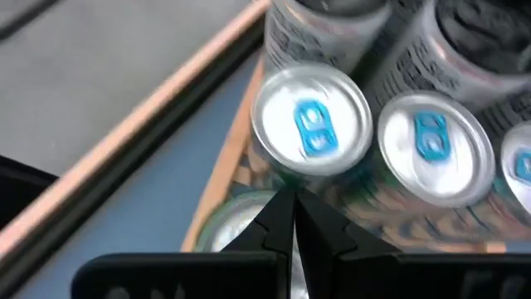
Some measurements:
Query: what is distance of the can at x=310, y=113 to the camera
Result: approximately 12 centimeters
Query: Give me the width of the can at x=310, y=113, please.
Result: approximately 6 centimeters
